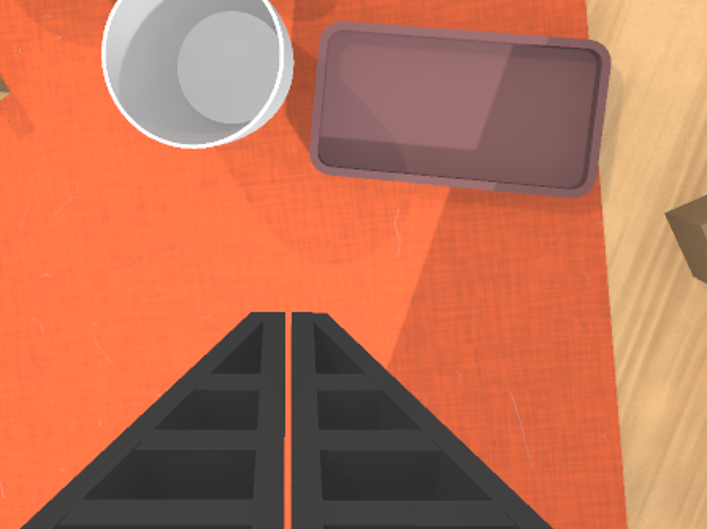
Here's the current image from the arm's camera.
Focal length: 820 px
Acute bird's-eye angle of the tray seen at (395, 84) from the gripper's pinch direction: 5°
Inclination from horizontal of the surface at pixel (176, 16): 81°
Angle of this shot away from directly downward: 11°
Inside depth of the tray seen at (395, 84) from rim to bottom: 0.8 centimeters
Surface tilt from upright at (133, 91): 2°
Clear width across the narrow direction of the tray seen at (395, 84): 5.1 centimeters
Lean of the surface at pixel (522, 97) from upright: 90°
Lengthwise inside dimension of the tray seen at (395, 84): 10.0 centimeters
